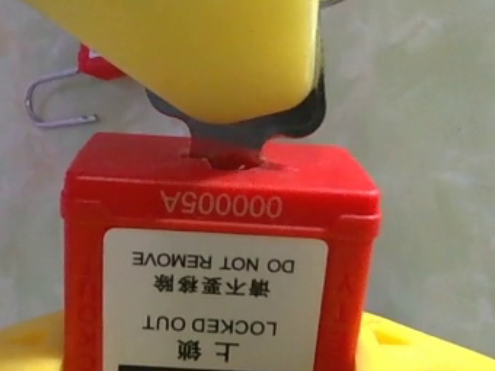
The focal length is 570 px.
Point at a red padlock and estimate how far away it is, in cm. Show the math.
Position in the image: (216, 282)
Edge pixels: (66, 304), (363, 304)
Span in pixels = 363 - 66 = 297 px
Real span: about 3.7 cm
Distance from the camera = focal length * real span / span in pixels = 570 * 3.7 / 297 = 7.1 cm
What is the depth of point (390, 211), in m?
0.21
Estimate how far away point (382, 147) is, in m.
0.22
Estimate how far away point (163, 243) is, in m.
0.07
